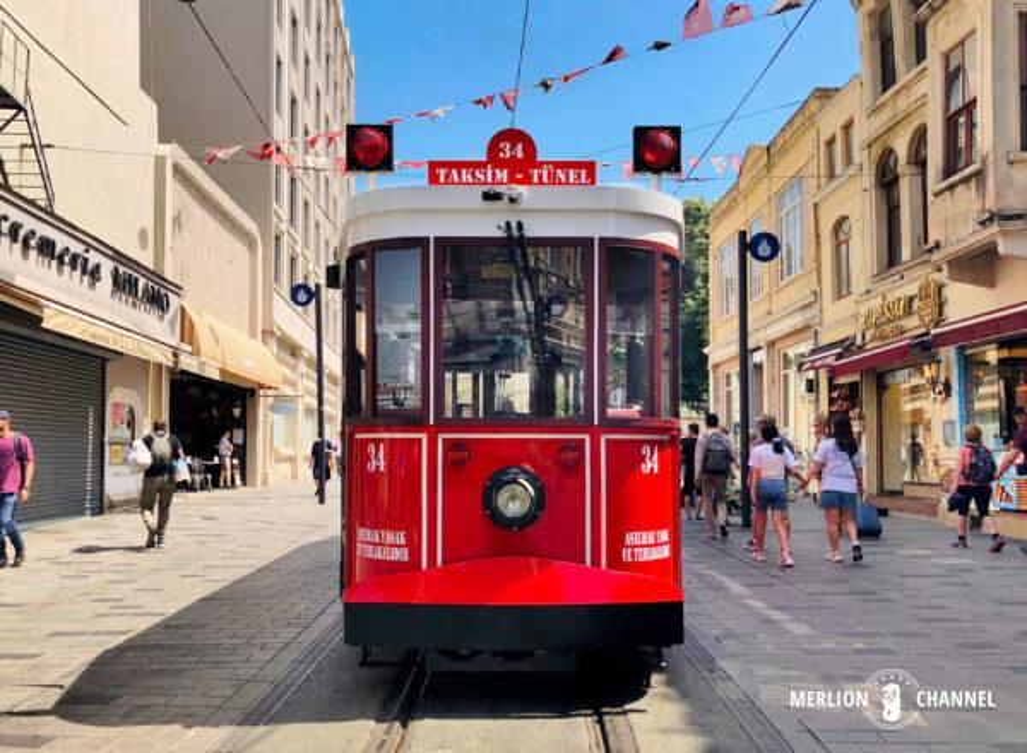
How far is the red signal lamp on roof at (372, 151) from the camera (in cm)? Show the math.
Edges: (369, 124), (369, 173)
True size ≈ 30.3 cm
Apparent size = 173 − 124 = 49 px
Focal length ≈ 990 px
Distance = focal length × true size ÷ apparent size = 990 × 30.3 ÷ 49 = 612.2 cm
